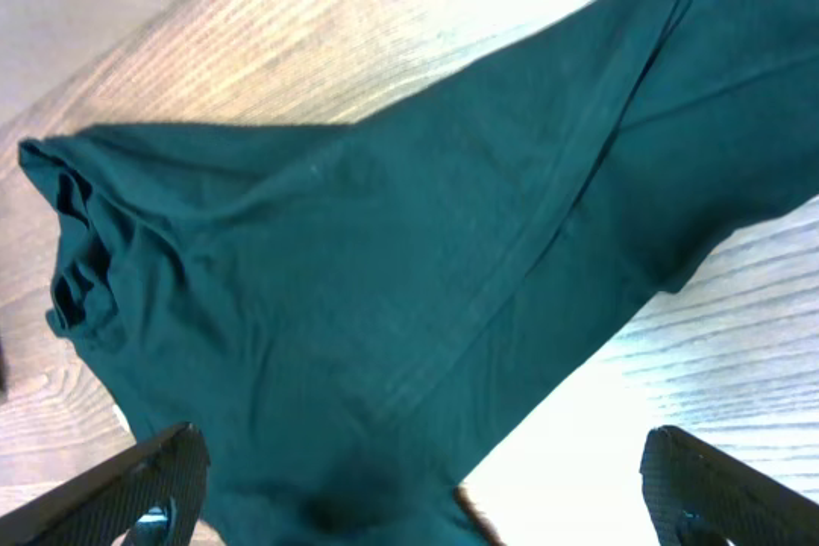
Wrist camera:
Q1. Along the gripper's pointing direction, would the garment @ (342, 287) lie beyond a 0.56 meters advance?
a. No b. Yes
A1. a.

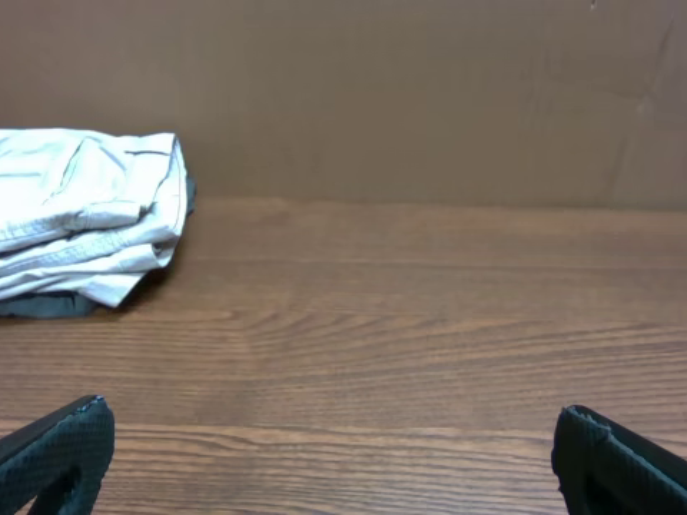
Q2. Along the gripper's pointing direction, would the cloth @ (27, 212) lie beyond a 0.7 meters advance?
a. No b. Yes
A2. a.

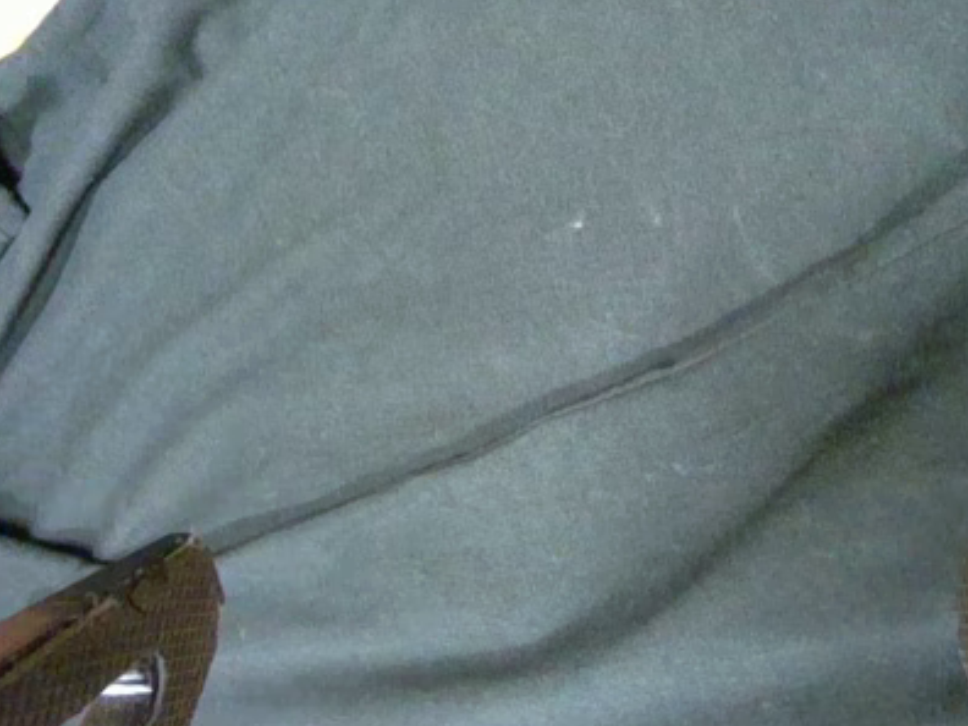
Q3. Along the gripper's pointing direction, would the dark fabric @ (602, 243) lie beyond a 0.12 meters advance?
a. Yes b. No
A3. a.

